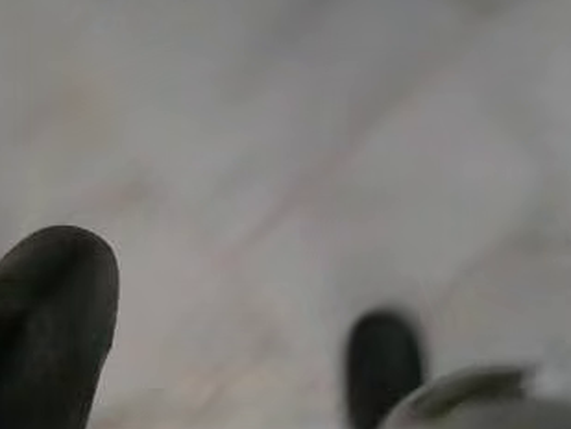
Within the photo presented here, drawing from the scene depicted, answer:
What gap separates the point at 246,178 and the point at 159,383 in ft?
0.592

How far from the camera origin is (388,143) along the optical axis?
23.69 inches

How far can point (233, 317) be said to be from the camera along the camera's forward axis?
0.598 m

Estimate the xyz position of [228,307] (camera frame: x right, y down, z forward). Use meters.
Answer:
(-0.046, 0.076, 0.598)

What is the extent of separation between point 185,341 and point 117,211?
0.387ft

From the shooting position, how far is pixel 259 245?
60.0 centimetres

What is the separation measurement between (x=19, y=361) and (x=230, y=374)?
21.31 inches

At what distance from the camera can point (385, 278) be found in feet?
1.966

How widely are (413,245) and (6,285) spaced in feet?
1.764

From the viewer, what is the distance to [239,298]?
598 mm

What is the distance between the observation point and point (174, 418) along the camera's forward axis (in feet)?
1.955

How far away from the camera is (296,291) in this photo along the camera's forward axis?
0.599 meters

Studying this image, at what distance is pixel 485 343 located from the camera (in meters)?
0.598

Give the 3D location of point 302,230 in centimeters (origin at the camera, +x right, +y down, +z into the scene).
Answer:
(1.4, 1.3, 60.0)

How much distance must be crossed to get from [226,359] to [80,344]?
1.713 ft

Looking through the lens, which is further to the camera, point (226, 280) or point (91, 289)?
point (226, 280)

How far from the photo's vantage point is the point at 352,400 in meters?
0.594

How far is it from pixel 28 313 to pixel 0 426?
0.013 metres

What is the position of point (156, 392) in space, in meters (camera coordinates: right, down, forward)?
(-0.105, 0.145, 0.596)

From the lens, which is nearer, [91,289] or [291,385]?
[91,289]
